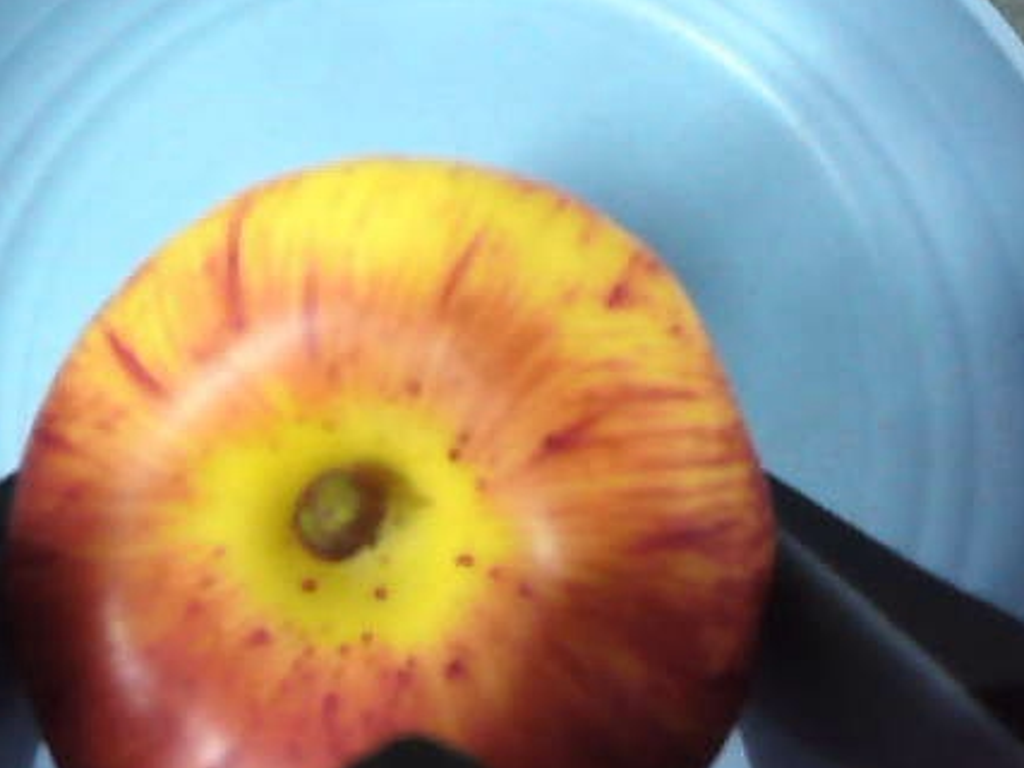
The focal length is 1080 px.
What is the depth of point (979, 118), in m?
0.167
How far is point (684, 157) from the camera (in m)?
0.186
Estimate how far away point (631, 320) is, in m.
0.089
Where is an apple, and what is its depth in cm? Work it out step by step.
Position in the image: (392, 462)
Edges: (17, 495), (766, 495)
Apparent span = 766 - 17 = 749 px
True span ≈ 6.4 cm
Depth = focal length × true span / apparent span = 1080 × 6.4 / 749 = 9.2 cm
